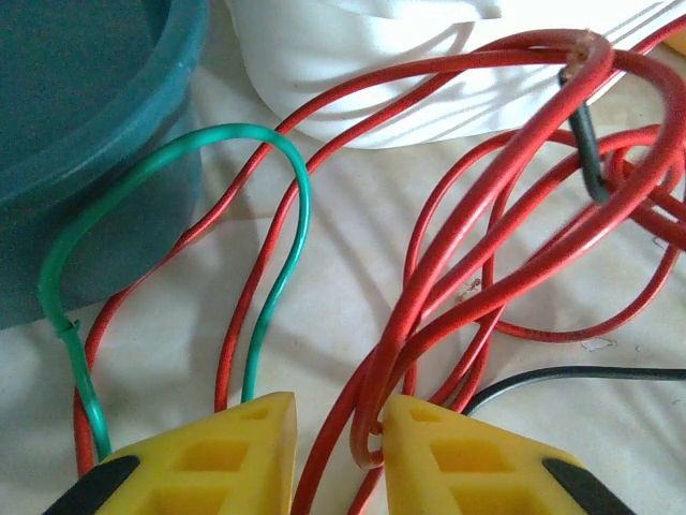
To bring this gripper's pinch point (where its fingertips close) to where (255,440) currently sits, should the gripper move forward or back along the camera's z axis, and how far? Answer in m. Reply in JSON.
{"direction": "back", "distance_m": 0.023}

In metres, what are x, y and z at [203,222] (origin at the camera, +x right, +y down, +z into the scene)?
(-0.040, -0.011, 0.126)

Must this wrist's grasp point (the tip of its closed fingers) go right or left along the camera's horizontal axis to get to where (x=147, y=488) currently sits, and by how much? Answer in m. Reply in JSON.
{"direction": "left", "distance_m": 0.027}

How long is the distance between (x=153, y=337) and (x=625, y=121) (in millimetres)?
191

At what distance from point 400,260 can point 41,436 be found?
0.346 feet

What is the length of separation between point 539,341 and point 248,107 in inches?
4.84

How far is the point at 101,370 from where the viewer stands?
109 mm

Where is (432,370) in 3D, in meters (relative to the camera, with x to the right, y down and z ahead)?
(0.027, 0.031, 0.119)

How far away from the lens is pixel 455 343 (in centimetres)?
12.2

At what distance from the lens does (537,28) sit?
0.093 m

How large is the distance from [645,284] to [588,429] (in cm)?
5.5

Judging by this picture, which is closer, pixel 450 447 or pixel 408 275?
pixel 450 447

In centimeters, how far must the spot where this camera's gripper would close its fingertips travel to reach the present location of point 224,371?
3.4

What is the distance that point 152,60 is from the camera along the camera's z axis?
66mm

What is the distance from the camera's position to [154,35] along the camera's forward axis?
0.147 m

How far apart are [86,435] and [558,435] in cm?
12.3

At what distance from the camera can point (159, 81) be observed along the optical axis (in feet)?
0.212

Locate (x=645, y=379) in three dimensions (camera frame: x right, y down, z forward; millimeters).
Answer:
(92, 35, 123)

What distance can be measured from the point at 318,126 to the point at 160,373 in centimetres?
8.3

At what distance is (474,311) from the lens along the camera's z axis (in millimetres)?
66

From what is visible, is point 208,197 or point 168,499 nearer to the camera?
point 168,499

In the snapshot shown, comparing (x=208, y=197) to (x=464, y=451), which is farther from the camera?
(x=208, y=197)

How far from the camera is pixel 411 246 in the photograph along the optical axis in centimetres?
12.7

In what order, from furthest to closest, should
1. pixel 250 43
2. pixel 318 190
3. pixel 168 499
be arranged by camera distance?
pixel 318 190, pixel 250 43, pixel 168 499

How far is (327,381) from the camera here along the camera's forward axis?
0.374 ft

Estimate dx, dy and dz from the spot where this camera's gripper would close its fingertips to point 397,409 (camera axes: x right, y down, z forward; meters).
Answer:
(0.011, -0.005, -0.012)

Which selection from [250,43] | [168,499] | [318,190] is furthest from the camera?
[318,190]
